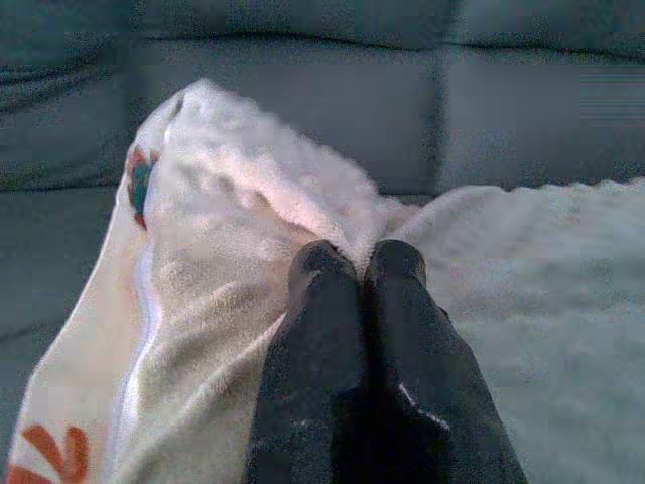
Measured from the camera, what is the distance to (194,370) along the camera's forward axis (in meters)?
0.086

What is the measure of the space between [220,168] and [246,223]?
0.097 feet

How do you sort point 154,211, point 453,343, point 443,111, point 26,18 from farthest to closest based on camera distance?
point 443,111 → point 26,18 → point 154,211 → point 453,343

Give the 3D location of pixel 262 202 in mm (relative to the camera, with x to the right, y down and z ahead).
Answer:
(-20, -12, 127)

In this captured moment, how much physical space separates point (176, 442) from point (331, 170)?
102 millimetres

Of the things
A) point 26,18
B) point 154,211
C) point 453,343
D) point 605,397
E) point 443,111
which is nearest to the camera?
point 453,343

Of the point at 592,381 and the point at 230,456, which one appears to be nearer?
the point at 230,456

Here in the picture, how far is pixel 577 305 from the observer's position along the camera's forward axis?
0.349ft

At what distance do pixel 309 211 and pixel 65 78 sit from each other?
0.620 meters

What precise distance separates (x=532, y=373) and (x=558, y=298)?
2.6 centimetres

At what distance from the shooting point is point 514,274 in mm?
115

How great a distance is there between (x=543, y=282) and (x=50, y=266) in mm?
516

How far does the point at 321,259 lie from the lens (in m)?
0.087

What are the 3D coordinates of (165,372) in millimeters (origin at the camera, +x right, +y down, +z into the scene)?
(-33, 27, 84)

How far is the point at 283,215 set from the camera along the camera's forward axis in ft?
0.388

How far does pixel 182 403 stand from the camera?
8.0cm

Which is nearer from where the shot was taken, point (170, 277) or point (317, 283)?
point (317, 283)

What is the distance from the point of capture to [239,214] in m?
0.123

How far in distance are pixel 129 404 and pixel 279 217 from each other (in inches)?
2.49

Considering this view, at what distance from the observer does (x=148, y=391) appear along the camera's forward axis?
0.079m

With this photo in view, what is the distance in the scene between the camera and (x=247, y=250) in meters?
0.112

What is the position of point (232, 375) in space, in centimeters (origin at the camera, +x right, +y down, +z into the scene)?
(-1.9, 2.7, 8.1)
